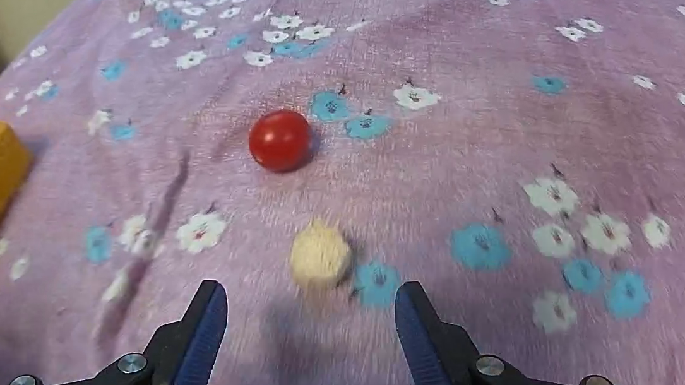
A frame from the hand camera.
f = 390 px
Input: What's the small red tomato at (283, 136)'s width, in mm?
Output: Roughly 30 millimetres.
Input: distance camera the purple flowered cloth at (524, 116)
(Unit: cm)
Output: Roughly 19.2 centimetres.
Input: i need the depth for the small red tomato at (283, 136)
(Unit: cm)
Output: Roughly 18.3 centimetres.
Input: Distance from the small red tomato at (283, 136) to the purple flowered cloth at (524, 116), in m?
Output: Roughly 0.136 metres.
